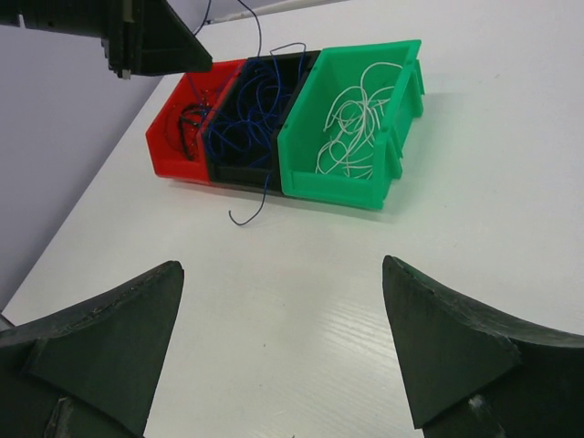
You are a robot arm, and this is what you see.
In the real scene, the spot at pixel column 133, row 396 and the spot at pixel column 323, row 349 are separated by 0.257 m, point to point.
Seen from the camera, the spot at pixel column 375, row 351 lies at a depth of 0.319 m.
The spot at pixel column 307, row 216 appears at a camera distance of 0.423 m.
Of the spot at pixel column 133, row 396 and the spot at pixel column 20, row 343, the one in front from the camera's view is the spot at pixel column 20, row 343.
The range from the camera to the spot at pixel column 323, row 349 is 0.340 m.
The spot at pixel column 324, row 355 appears at a camera distance of 0.336 m.
The distance from the camera to the spot at pixel column 281, row 225 is 0.432 m.
